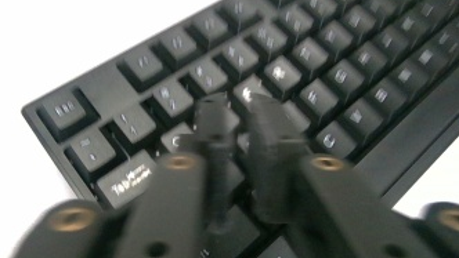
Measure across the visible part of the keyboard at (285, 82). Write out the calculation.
True size ≈ 12.3 cm
Endpoints: (206, 9), (403, 192)
Size in the image = √((403 − 206)² + (192 − 9)²) = 269 px
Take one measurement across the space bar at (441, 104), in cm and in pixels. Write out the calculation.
True size ≈ 1.5 cm
Endpoints: (430, 94), (454, 117)
Size in the image = √((454 − 430)² + (117 − 94)²) = 33 px
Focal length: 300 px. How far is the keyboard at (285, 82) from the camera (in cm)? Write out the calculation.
Depth = focal length × true size ÷ size in the image = 300 × 12.3 ÷ 269 = 13.7 cm
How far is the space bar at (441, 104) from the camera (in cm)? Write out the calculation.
Depth = focal length × true size ÷ size in the image = 300 × 1.5 ÷ 33 = 13.6 cm
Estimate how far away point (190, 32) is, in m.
0.142
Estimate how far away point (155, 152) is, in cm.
11.9
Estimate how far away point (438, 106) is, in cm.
14.1
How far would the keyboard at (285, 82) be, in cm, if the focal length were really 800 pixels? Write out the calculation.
Depth = focal length × true size ÷ size in the image = 800 × 12.3 ÷ 269 = 36.6 cm
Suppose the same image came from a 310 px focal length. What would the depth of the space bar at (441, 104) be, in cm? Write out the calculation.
Depth = focal length × true size ÷ size in the image = 310 × 1.5 ÷ 33 = 14.1 cm
